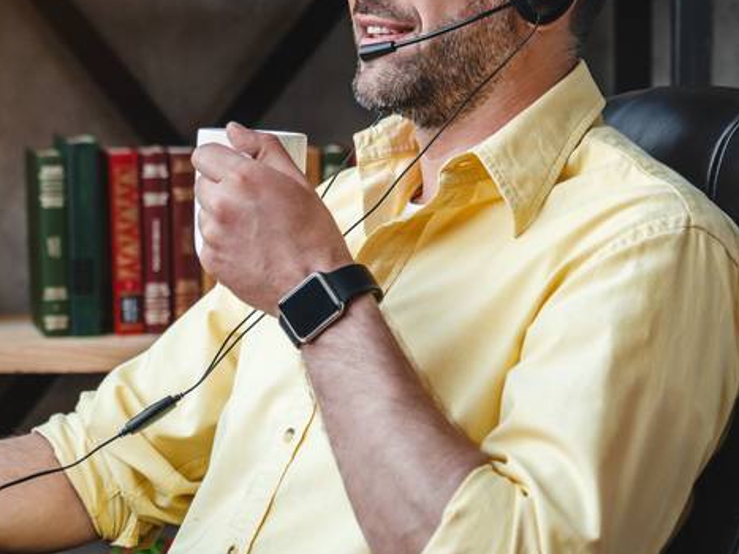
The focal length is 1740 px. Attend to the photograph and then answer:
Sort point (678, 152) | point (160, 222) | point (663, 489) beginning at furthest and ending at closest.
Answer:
point (160, 222) > point (678, 152) > point (663, 489)

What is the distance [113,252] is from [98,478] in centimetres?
59

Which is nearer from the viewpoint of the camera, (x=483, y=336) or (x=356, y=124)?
(x=483, y=336)

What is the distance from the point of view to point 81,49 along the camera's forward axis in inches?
95.6

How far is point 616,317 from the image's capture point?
127cm

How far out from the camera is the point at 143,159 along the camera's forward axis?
2203mm

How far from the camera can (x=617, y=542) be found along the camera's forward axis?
1228 millimetres

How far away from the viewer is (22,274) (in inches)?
97.8

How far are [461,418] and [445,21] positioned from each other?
35cm

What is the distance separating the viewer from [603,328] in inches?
49.7

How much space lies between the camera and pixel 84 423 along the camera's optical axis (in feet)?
5.51

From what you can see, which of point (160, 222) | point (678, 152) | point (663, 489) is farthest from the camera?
point (160, 222)

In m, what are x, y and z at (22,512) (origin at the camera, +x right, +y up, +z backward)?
(-0.32, -0.22, -1.61)

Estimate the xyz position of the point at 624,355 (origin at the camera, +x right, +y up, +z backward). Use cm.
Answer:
(18, -5, -125)

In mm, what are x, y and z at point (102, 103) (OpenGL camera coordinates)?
(-383, 249, -2475)

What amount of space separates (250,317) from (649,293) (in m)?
0.47

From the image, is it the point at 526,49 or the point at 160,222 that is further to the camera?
the point at 160,222

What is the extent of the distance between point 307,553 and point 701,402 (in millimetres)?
347

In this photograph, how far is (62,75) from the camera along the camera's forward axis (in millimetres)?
2464

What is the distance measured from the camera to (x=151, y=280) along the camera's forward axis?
2212 millimetres

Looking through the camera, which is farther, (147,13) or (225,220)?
(147,13)

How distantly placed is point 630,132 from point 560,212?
214 millimetres

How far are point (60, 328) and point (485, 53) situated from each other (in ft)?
2.86
